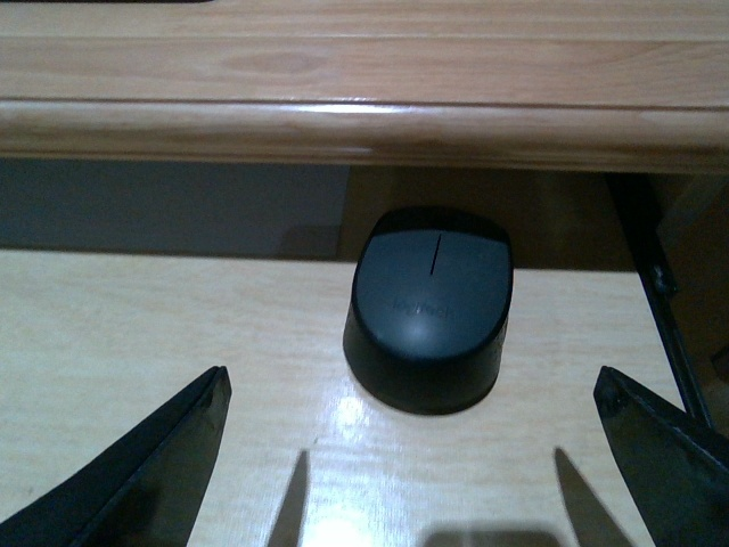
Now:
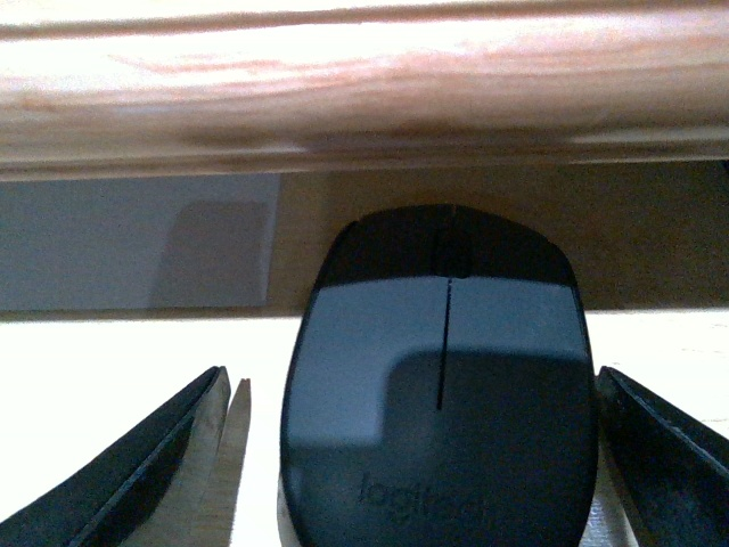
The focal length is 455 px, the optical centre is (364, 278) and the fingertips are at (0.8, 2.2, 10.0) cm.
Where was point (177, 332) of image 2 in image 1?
[288, 267]
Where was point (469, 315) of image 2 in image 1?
[450, 245]
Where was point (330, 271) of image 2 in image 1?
[378, 229]
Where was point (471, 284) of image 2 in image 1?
[452, 235]
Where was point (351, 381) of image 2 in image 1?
[389, 266]
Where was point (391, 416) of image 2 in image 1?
[407, 279]
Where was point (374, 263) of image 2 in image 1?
[400, 225]
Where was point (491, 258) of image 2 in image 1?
[465, 225]
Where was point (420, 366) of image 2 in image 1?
[423, 261]
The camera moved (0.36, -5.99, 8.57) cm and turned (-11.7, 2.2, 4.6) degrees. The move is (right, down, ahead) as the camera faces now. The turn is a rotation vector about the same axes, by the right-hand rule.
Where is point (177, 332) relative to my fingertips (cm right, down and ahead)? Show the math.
Match in image 1: (288, 267)
Lens distortion: small
Without the rotation = (288, 267) rotated by (11.7, -2.2, -4.6) degrees = (263, 179)
Shift in y = 179 - 332 = -153 px
Pixels from centre = 179 - 278 = -99 px
Depth = (focal length × move down - pixels from centre × move ahead) / shift = (455 × (-5.99) - (-99) × 8.57) / (-153) = (-2725.45 - (-848.43)) / (-153) = -1877.02 / (-153) = 12.3 cm
Right of the camera = (x - centre x) × depth / focal length = (177 - 364) × 12.3 / 455 = -5.1 cm
Down from the camera = (y - centre y) × depth / focal length = (332 - 278) × 12.3 / 455 = 1.5 cm
Offset = (right, down, depth) - fingertips = (-5.1, 1.5, 12.3) - (0.8, 2.2, 10.0) = (-5.9, -0.7, 2.3) cm
Between the fingers? no
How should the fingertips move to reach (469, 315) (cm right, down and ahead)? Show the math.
Match in image 1: (450, 245)
Lens distortion: small
Without the rotation = (450, 245) rotated by (11.7, -2.2, -4.6) degrees = (428, 143)
Shift in y = 143 - 315 = -172 px
Pixels from centre = 143 - 278 = -135 px
Depth = (focal length × move down - pixels from centre × move ahead) / shift = (455 × (-5.99) - (-135) × 8.57) / (-172) = (-2725.45 - (-1156.95)) / (-172) = -1568.5 / (-172) = 9.1 cm
Right of the camera = (x - centre x) × depth / focal length = (469 - 364) × 9.1 / 455 = 2.1 cm
Down from the camera = (y - centre y) × depth / focal length = (315 - 278) × 9.1 / 455 = 0.7 cm
Offset = (right, down, depth) - fingertips = (2.1, 0.7, 9.1) - (0.8, 2.2, 10.0) = (1.3, -1.5, -0.9) cm
Between the fingers? maybe
